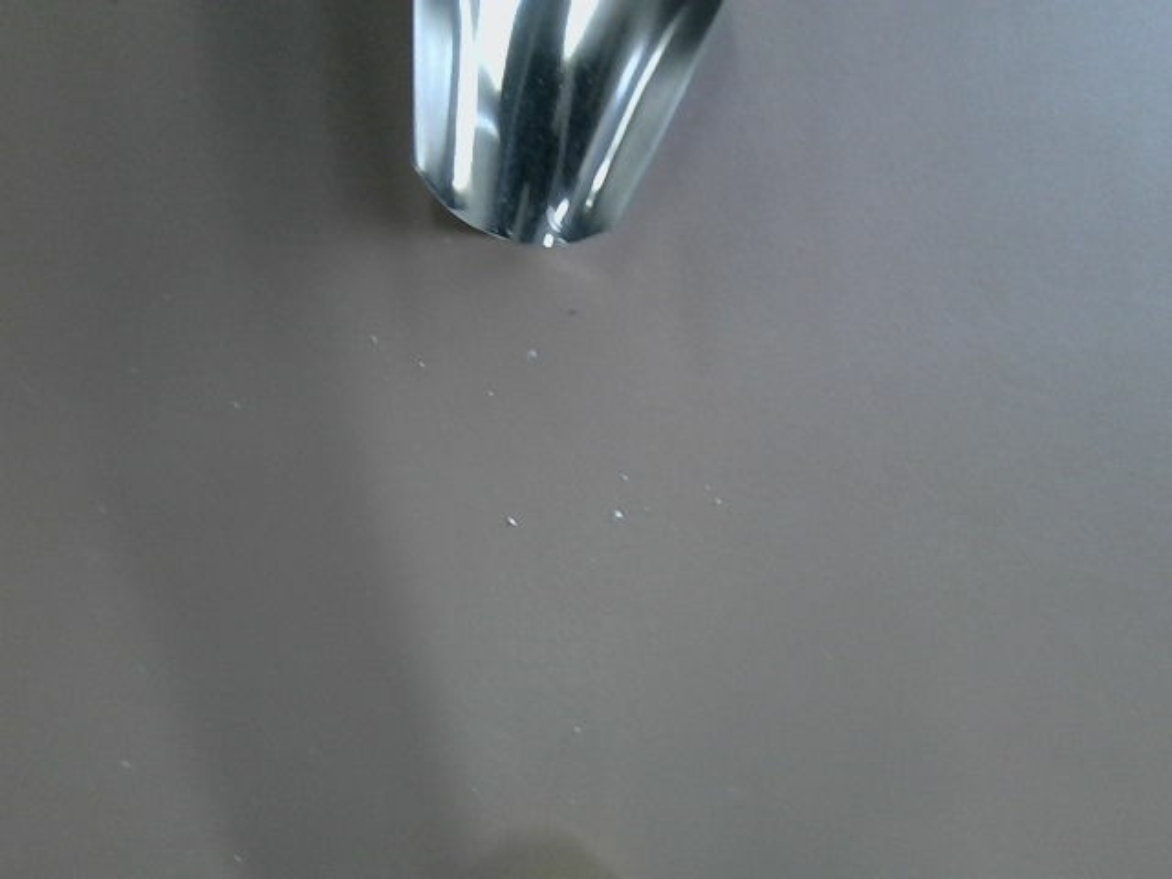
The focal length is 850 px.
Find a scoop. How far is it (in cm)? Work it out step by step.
Location: (546, 99)
Opposite edges: (414, 123), (667, 123)
Size in pixels = 667 - 414 = 253 px
True size ~ 8.6 cm
Depth = focal length * true size / size in pixels = 850 * 8.6 / 253 = 28.9 cm
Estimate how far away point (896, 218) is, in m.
0.306
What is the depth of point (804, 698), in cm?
33.5
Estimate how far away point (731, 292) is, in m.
0.306
